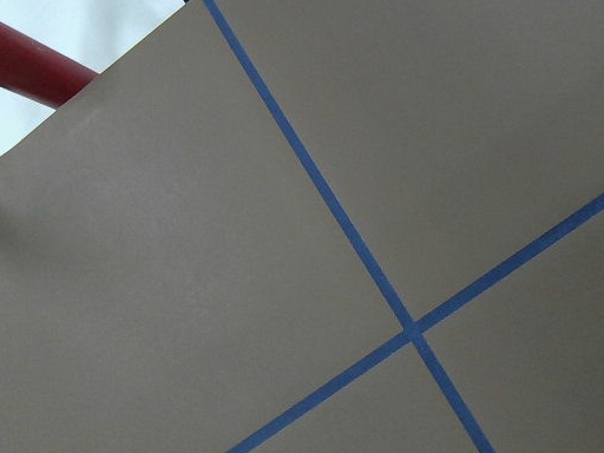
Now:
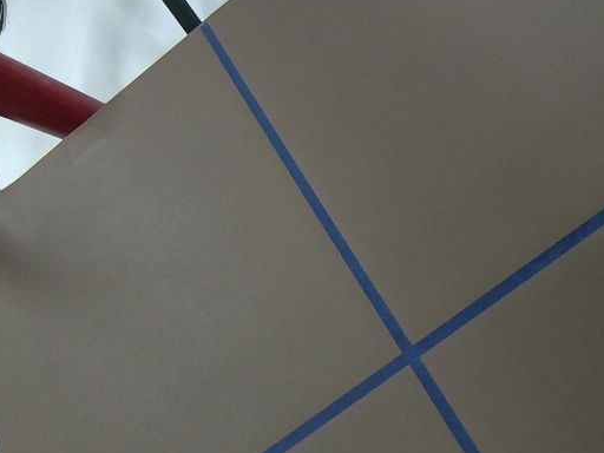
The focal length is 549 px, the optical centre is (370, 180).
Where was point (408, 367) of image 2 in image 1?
[410, 344]
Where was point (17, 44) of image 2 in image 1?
[11, 13]
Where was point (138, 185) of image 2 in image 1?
[135, 157]
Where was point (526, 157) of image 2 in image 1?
[535, 132]
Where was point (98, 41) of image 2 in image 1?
[94, 11]
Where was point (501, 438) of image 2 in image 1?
[504, 416]
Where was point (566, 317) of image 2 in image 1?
[573, 295]
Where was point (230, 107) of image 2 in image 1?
[230, 78]
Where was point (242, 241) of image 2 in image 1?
[241, 214]
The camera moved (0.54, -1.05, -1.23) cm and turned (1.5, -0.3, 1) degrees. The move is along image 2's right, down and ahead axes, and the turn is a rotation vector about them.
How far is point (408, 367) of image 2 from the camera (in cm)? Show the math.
Same point in image 1: (410, 344)
Lens distortion: small
Without the rotation = (410, 344) rotated by (-1.5, 0.3, -1) degrees = (416, 359)
Parallax in x = 416 − 408 = 8 px, too small to triangulate
Depth ≈ 43.2 cm
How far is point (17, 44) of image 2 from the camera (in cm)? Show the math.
Same point in image 1: (11, 13)
Lens distortion: small
Without the rotation = (11, 13) rotated by (-1.5, 0.3, -1) degrees = (15, 35)
Parallax in y = 35 − 44 = -9 px, too small to triangulate
Depth ≈ 83.2 cm
